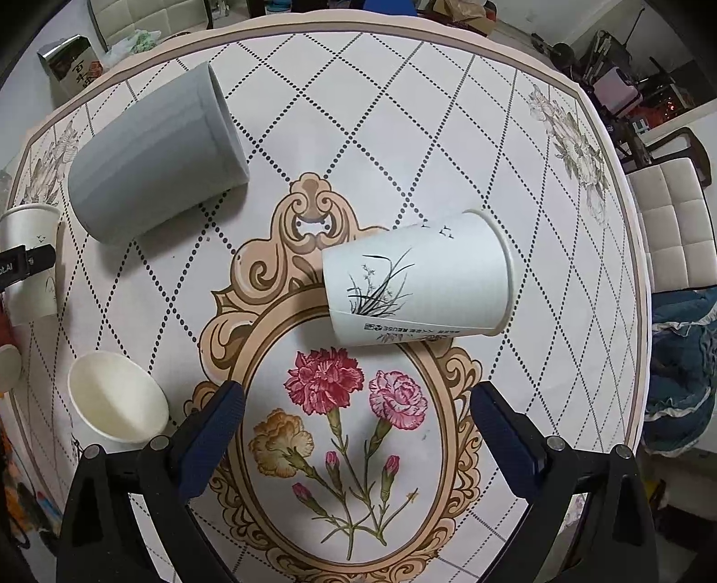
Input: What's the camera depth reading for the spot at (339, 144) (centimeters)?
Output: 18.6 cm.
Input: I need to know which is nearer the camera, the spot at (131, 385) or the spot at (585, 294).
Output: The spot at (131, 385).
Input: Could you estimate how far the spot at (288, 168) is from the camera (centimeters)?
Output: 17.8 cm.
Input: I'm trying to tell which is farther from the camera, the spot at (329, 111) or the spot at (402, 245).
Output: The spot at (329, 111).
Input: Can you tell how far the spot at (384, 339) is from the camera (centimeters)?
Output: 13.8 cm.
Input: what is distance between the spot at (339, 144) and the spot at (384, 339)
Answer in centimeters.
Output: 14.3 cm.
Input: How far are the spot at (585, 294) and the spot at (402, 245) from each other (centimeters)?
Output: 23.3 cm.
